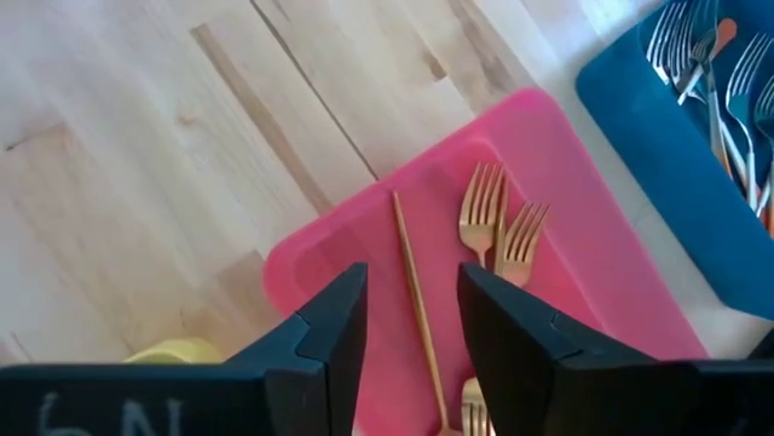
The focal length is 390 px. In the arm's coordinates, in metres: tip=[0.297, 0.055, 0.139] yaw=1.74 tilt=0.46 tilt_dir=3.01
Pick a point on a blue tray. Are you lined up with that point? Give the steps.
Blue tray: pixel (657, 133)
Where the gripper would land: (368, 262)
Error right in the image ~ 0.195 m
Error up in the image ~ 0.087 m
Image right, in the arm's axes = (cos(yaw), sin(yaw)) = (cos(1.74), sin(1.74)) = (-0.168, 0.986)
Image up, in the arm's axes = (-sin(yaw), cos(yaw)) = (-0.986, -0.168)
Move = error right * image right + error up * image up = 0.195 * (-0.168, 0.986) + 0.087 * (-0.986, -0.168) = (-0.119, 0.178) m
New position = tip + move = (0.297, 0.055) + (-0.119, 0.178) = (0.178, 0.233) m
Length of the move = sqrt((-0.119)**2 + 0.178**2) = 0.214 m
Lined up (within 0.02 m)? 0.214 >= 0.02, so no
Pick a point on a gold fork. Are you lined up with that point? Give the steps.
Gold fork: pixel (481, 194)
Where the gripper would land: (368, 262)
Error right in the image ~ 0.080 m
Error up in the image ~ 0.047 m
Image right, in the arm's axes = (cos(yaw), sin(yaw)) = (cos(1.74), sin(1.74)) = (-0.168, 0.986)
Image up, in the arm's axes = (-sin(yaw), cos(yaw)) = (-0.986, -0.168)
Move = error right * image right + error up * image up = 0.080 * (-0.168, 0.986) + 0.047 * (-0.986, -0.168) = (-0.060, 0.071) m
New position = tip + move = (0.297, 0.055) + (-0.060, 0.071) = (0.237, 0.126) m
Length of the move = sqrt((-0.060)**2 + 0.071**2) = 0.093 m
Lined up (within 0.02 m)? 0.093 >= 0.02, so no
